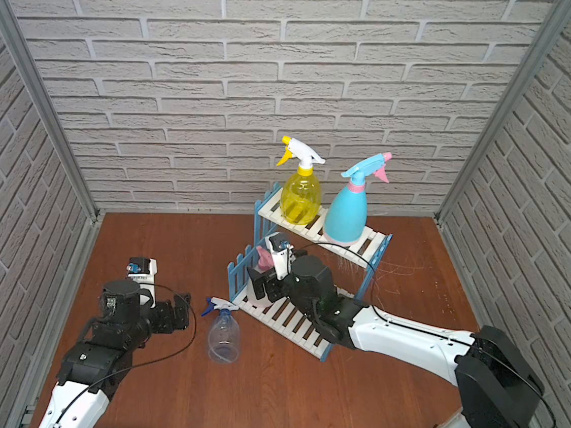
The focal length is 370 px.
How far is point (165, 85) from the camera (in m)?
0.933
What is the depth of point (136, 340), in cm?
60.1
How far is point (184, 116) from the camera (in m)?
0.999
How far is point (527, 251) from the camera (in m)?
0.887
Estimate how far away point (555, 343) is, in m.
0.808
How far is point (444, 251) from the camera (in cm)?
113.9
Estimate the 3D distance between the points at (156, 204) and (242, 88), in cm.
50.0
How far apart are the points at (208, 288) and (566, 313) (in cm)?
83.3
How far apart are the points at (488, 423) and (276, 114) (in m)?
0.823
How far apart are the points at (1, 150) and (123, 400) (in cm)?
62.4
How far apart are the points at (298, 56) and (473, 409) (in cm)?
79.6
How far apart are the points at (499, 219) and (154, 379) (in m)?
0.994
